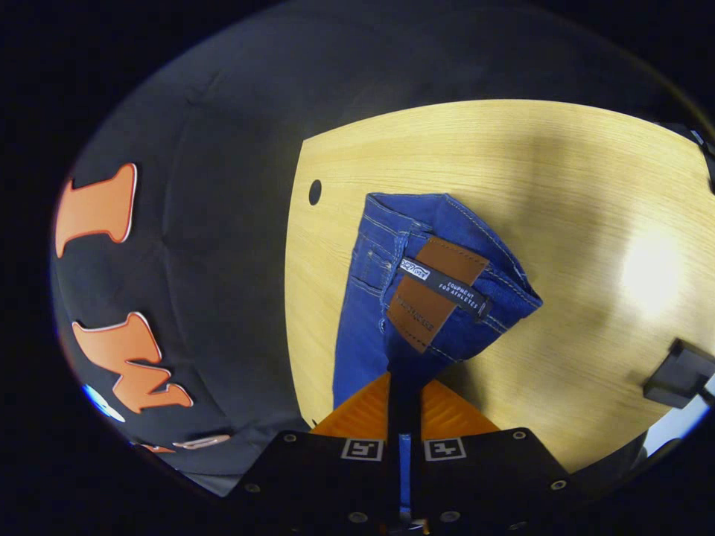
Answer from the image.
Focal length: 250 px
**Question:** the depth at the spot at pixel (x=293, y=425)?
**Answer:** Seen from the camera, the spot at pixel (x=293, y=425) lies at a depth of 0.851 m.

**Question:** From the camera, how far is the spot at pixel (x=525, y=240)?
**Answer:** The distance between the lens and the spot at pixel (x=525, y=240) is 0.156 m.

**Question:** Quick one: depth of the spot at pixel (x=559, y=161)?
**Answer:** From the look of it, the spot at pixel (x=559, y=161) is 0.117 m from the camera.

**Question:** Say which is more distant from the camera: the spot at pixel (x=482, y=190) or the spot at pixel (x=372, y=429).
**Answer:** Of the two, the spot at pixel (x=482, y=190) and the spot at pixel (x=372, y=429), the farther is the spot at pixel (x=482, y=190).

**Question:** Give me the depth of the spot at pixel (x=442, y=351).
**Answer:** The distance from the camera to the spot at pixel (x=442, y=351) comes out to 0.138 m.

